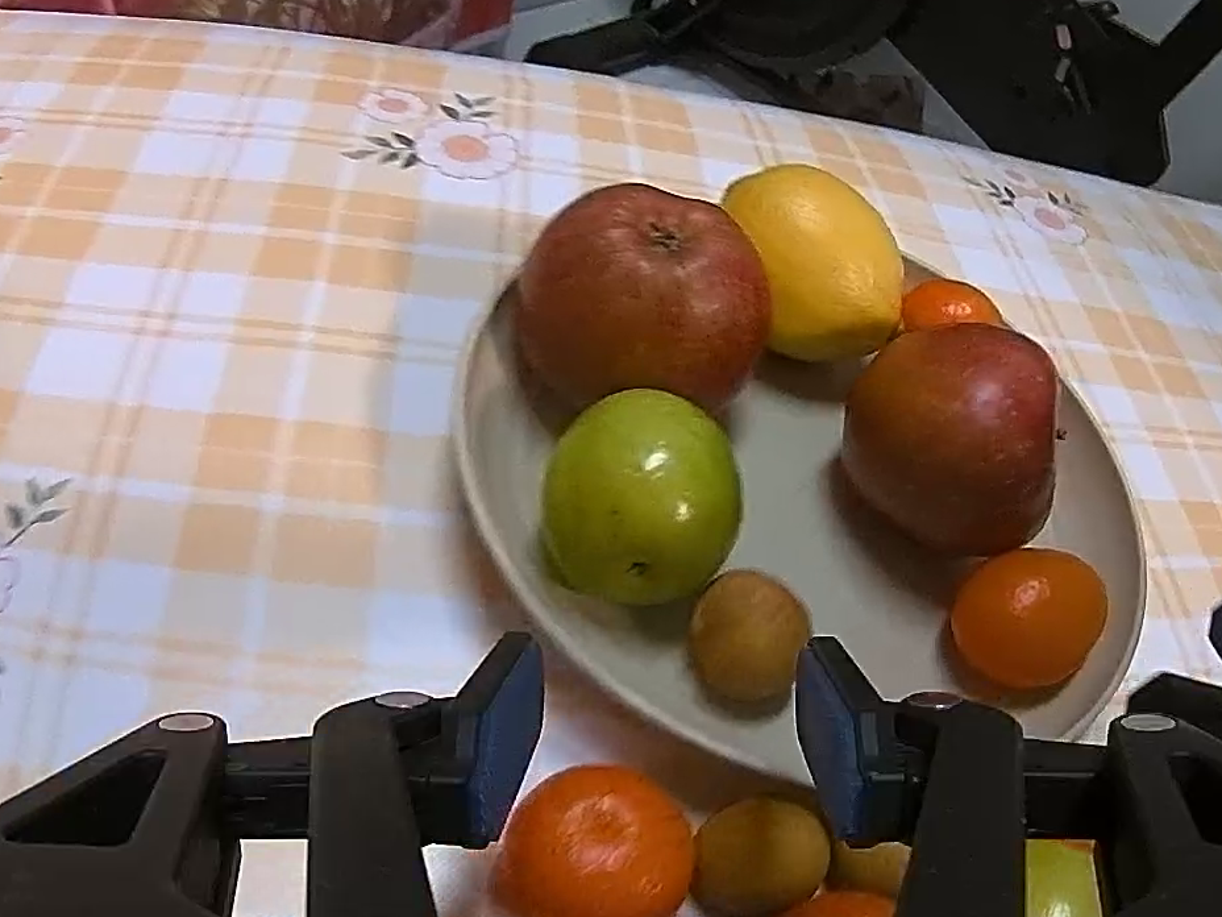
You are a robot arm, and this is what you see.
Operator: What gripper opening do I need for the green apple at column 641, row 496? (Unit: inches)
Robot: 1.7
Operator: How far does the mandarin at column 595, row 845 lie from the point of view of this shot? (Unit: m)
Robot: 0.169
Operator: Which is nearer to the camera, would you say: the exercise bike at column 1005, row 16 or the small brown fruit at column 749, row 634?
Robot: small brown fruit
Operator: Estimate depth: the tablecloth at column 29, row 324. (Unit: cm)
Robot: 24.1
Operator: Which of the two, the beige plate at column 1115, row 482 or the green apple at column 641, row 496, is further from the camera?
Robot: beige plate
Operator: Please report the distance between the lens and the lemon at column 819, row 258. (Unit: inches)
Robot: 10.6
